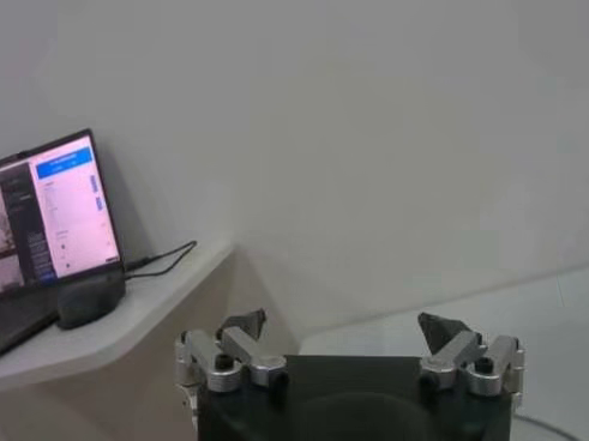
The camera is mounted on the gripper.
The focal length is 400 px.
the point at (155,56) depth = 652 mm
the point at (65,168)–the point at (155,56) distance = 244 mm
lens-to-point at (287,424) distance = 126 mm
